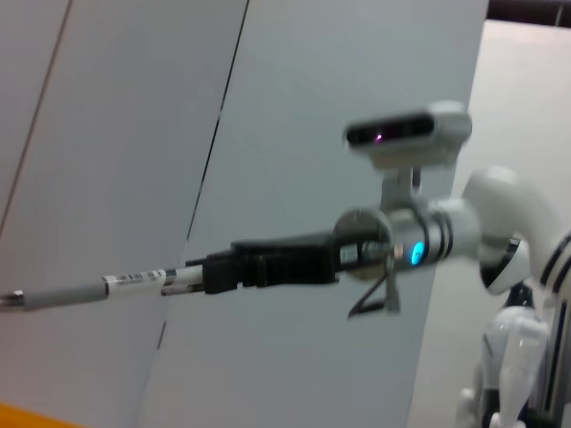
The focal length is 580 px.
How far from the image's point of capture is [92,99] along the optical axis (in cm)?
61.3

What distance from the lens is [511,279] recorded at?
6.672 feet

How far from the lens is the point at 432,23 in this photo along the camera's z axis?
98.7cm

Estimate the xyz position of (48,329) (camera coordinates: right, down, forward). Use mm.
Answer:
(-252, 123, 627)

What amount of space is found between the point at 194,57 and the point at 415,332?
53.4 cm

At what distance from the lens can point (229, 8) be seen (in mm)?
904

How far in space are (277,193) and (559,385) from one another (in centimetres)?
141.2

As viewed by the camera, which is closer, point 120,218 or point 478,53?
point 120,218

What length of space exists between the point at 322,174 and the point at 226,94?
20.4 centimetres

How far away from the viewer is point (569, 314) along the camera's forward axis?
1.933 metres

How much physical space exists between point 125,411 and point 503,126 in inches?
101.14

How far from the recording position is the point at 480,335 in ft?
8.258

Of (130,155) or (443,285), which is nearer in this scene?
(130,155)

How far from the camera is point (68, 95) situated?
0.575 metres

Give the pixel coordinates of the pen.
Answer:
[81,290]

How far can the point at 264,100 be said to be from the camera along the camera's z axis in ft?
3.137

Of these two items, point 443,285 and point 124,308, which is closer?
point 124,308

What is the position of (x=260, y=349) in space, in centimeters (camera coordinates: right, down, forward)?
(-3.9, 21.2, 91.2)
